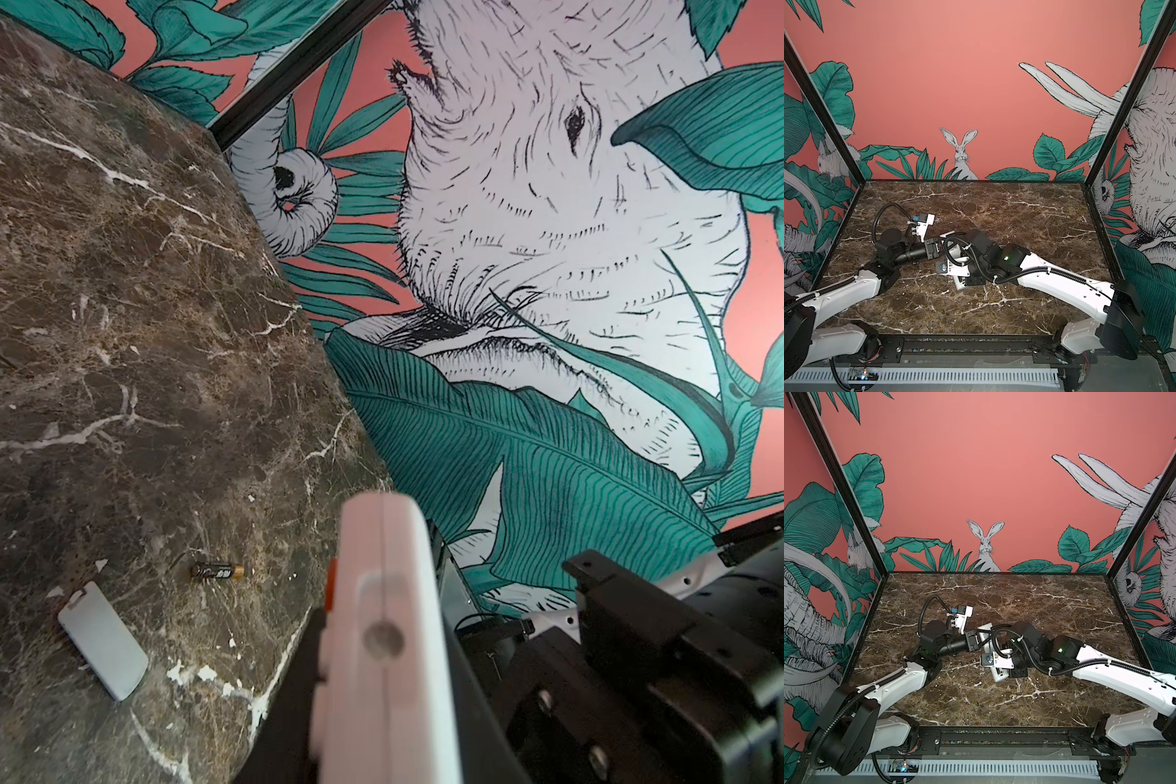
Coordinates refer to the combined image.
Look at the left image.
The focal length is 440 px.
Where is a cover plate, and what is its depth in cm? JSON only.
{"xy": [102, 640], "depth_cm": 24.5}
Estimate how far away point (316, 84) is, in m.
0.72
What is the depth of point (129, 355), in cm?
35.8
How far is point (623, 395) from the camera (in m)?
0.67
